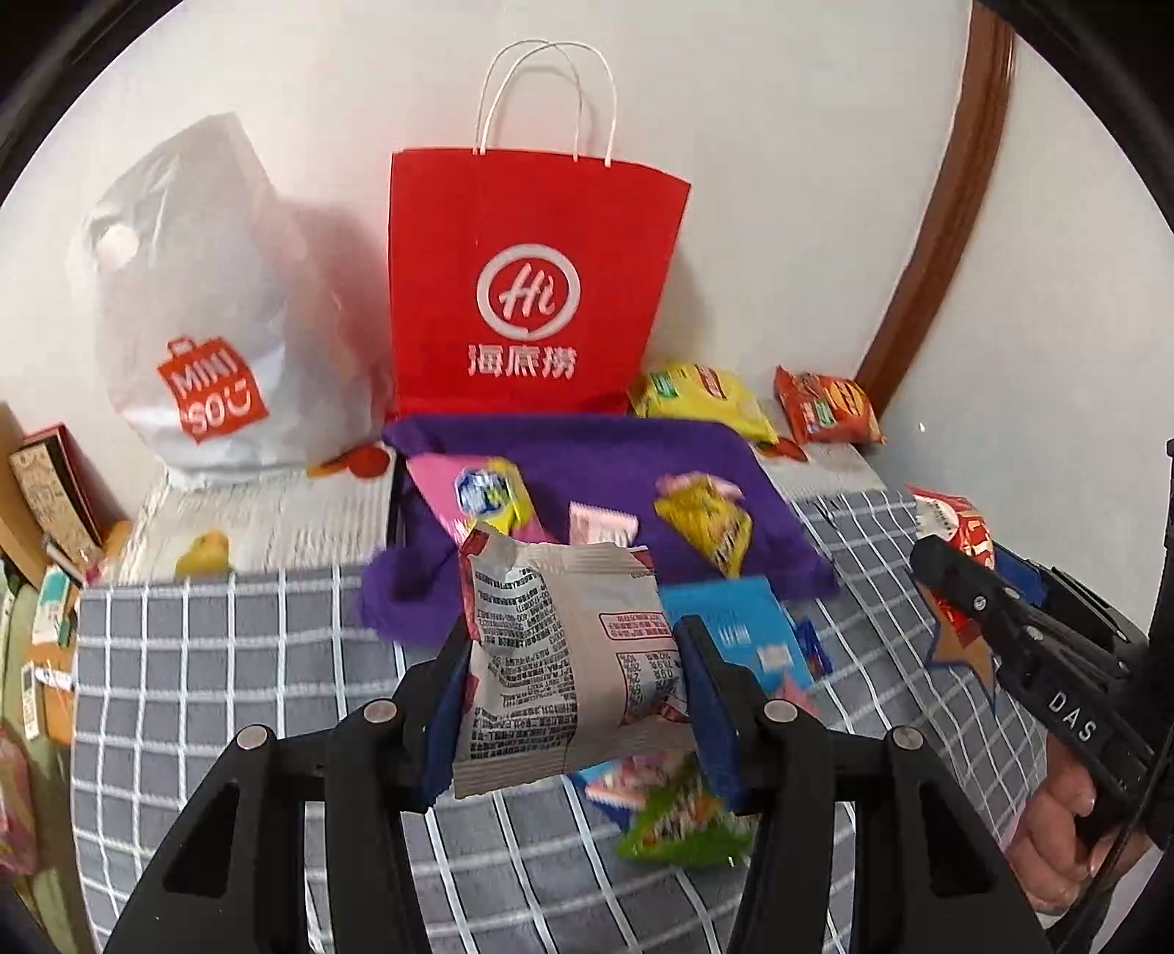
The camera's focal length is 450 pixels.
[request] Determine the distance from the checked bed cover at pixel [221, 675] to the pink-yellow packet at pixel [484, 499]. Answer in cm. Format: JSON
[reply] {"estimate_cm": 22.6}
[request] hey which is further back, the red paper bag or the blue tissue pack
Format: JSON
[reply] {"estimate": "red paper bag"}
[request] Which is more close to camera, the purple towel or the grey-white snack packet at pixel [565, 660]? Format: JSON
[reply] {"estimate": "grey-white snack packet"}
[request] I need the width of the yellow packet at pixel [704, 522]. Answer in cm. Format: JSON
[reply] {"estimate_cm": 4.8}
